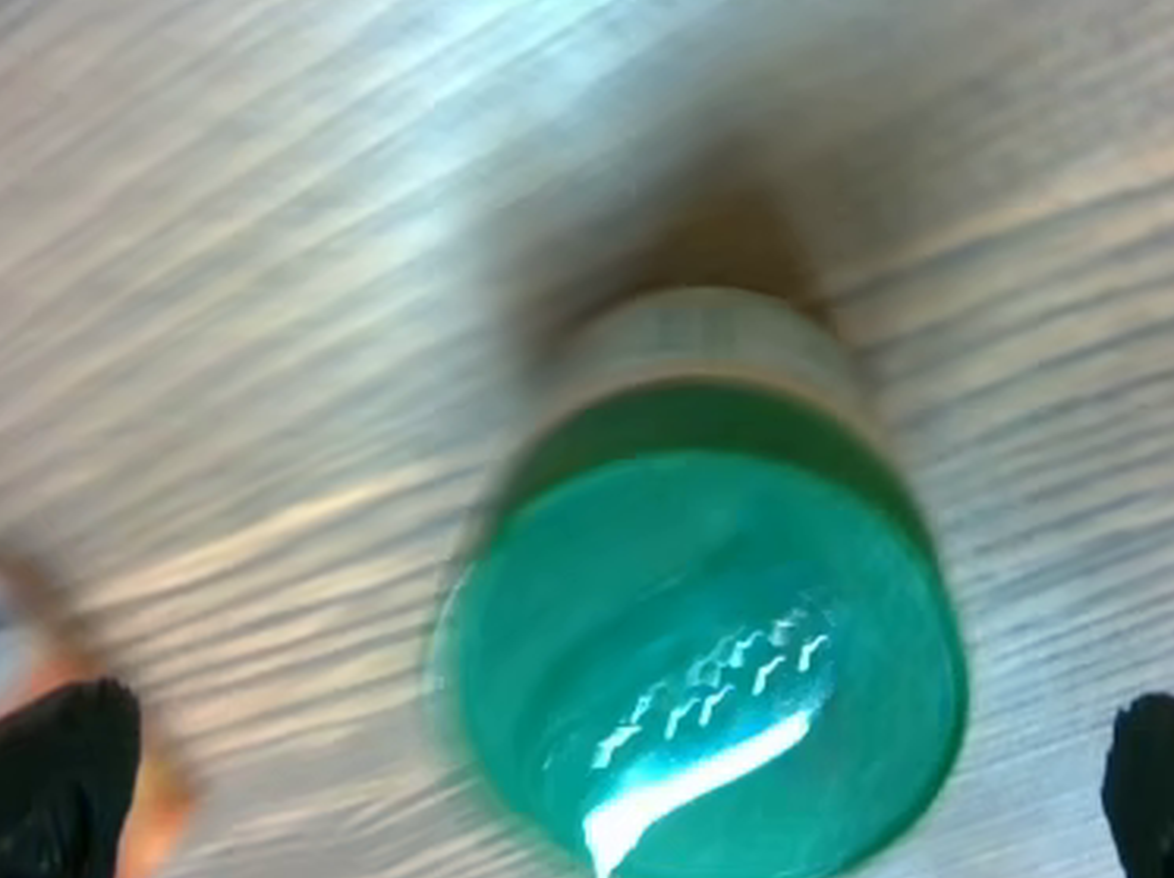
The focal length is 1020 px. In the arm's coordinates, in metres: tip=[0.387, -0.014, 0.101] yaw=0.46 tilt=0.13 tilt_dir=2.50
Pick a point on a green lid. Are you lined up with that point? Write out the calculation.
Green lid: at (700, 671)
Going straight down, the gripper lands at: (639, 606)
Error right in the image ≈ 0.007 m
Error up in the image ≈ -0.008 m
Image right, in the arm's axes = (cos(yaw), sin(yaw)) = (cos(0.46), sin(0.46)) = (0.896, 0.444)
Image up, in the arm's axes = (-sin(yaw), cos(yaw)) = (-0.444, 0.896)
Move = error right × image right + error up × image up = 0.007 × (0.896, 0.444) + (-0.008) × (-0.444, 0.896) = (0.010, -0.004) m
Target = tip + move = (0.387, -0.014) + (0.010, -0.004) = (0.397, -0.018) m
Length of the move = √(0.010² + (-0.004)²) = 0.011 m
Lined up (within 0.02 m)? 0.011 < 0.02, so yes
